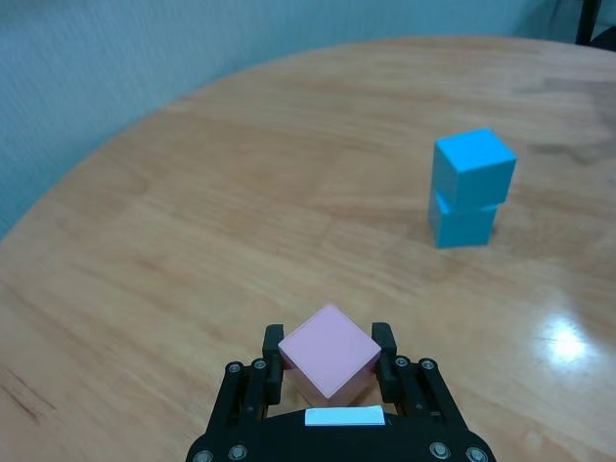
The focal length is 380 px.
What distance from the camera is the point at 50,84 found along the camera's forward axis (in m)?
0.351

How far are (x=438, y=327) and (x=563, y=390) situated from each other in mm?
58

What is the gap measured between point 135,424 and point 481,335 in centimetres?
17.8

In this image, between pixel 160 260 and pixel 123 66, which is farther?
pixel 123 66

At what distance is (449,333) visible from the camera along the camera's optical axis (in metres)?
0.195

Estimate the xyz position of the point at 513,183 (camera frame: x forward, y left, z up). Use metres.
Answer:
(0.261, -0.140, 0.032)

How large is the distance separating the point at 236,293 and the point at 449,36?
383 millimetres

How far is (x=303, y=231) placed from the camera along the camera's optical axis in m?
0.262

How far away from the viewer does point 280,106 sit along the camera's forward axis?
0.387 metres

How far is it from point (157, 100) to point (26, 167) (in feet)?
0.486

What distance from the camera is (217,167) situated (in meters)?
0.331

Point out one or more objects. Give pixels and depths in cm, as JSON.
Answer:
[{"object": "pale pink cube", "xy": [330, 354], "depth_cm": 15.3}]

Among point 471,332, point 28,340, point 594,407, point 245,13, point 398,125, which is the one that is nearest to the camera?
point 594,407

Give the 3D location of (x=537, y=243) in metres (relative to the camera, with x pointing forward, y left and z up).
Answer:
(0.224, -0.134, -0.007)

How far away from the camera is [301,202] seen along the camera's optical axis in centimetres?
28.2

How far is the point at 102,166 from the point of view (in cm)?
36.5

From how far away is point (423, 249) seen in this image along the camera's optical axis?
234 millimetres

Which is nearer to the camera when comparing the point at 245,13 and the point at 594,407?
the point at 594,407
